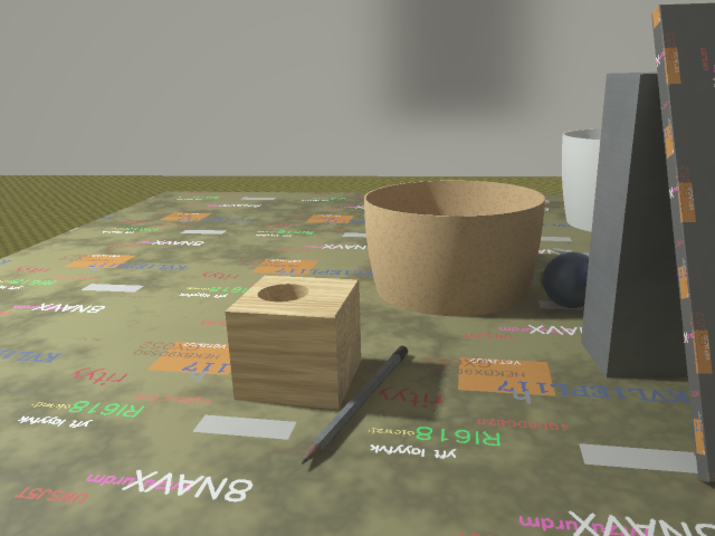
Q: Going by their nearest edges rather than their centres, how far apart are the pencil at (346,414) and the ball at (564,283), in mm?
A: 132 mm
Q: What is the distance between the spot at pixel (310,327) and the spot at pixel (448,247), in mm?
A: 148 mm
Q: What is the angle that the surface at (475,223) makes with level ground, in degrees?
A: 89°
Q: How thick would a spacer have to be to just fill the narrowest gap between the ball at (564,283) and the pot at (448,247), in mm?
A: 8 mm
